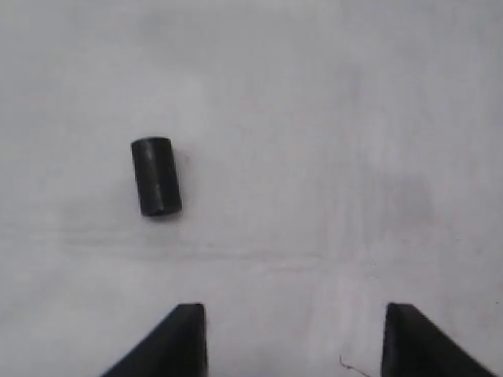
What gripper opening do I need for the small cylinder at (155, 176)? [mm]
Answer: 18 mm
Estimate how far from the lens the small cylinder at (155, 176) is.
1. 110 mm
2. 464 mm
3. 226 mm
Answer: 3.
